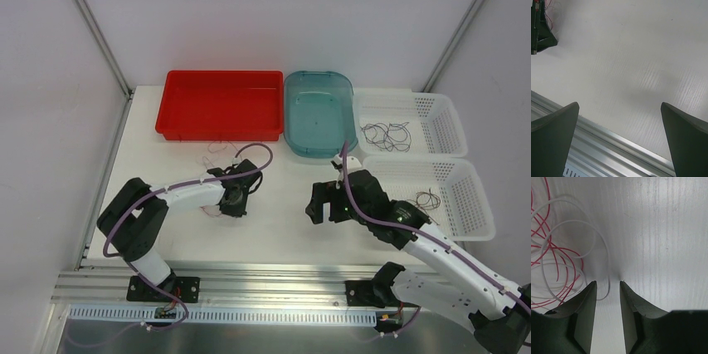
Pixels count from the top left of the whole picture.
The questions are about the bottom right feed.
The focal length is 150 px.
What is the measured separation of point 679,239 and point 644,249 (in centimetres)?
3.1

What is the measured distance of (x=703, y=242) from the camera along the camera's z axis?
13.7 cm

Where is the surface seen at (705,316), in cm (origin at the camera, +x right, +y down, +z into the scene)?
(1.9, 1.1, 3.3)

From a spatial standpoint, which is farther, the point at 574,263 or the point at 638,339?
the point at 574,263

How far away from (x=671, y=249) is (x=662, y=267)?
21 mm

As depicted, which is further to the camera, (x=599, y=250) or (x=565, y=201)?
(x=599, y=250)

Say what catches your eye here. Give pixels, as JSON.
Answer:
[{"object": "white strand", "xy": [609, 288]}]

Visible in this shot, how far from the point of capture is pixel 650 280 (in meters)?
0.156

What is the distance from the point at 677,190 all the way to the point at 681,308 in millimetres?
130

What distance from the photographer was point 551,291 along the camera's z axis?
6.35 inches

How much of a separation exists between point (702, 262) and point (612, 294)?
99 millimetres

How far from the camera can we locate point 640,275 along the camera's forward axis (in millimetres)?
154

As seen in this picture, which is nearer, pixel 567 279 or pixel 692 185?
pixel 692 185

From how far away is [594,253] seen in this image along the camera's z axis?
0.139 metres

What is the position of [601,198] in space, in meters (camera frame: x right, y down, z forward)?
(-0.015, -0.054, 0.116)

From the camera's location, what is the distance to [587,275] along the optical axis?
15.2 cm

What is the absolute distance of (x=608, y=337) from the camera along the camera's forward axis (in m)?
0.206

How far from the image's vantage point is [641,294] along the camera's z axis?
0.547 ft
